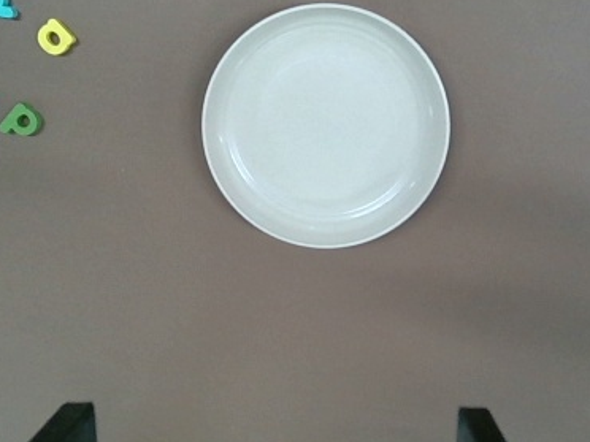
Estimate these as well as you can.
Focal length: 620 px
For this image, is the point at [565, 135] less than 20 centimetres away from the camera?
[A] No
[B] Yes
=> A
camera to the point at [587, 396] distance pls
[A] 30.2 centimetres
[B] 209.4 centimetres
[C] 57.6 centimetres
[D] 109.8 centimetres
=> C
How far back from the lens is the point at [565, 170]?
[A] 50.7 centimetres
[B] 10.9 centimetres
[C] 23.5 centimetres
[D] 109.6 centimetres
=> A
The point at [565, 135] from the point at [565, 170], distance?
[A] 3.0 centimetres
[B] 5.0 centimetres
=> A
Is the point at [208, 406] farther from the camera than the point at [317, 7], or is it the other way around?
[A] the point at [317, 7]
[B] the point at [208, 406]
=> B
